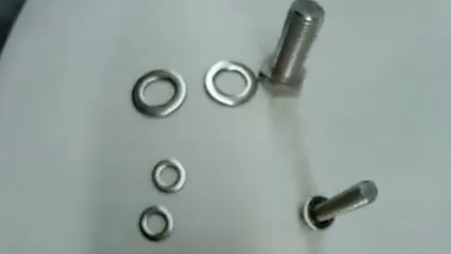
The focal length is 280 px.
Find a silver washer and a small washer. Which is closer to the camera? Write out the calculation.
Silver washer: at (166, 108), depth ≈ 16.7 cm
Small washer: at (161, 211), depth ≈ 14.6 cm
Compare the depths: 14.6 < 16.7
Answer: small washer
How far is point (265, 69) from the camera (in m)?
0.179
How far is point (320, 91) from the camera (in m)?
0.179
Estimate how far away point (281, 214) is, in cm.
14.9
